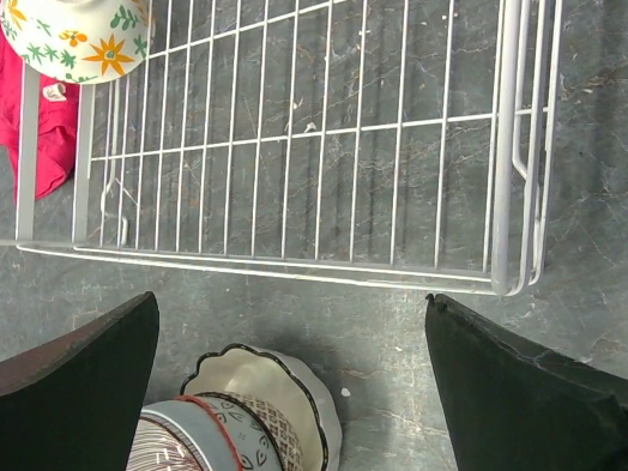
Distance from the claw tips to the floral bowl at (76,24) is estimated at 324 millimetres.
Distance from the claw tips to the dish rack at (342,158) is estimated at 220 millimetres.
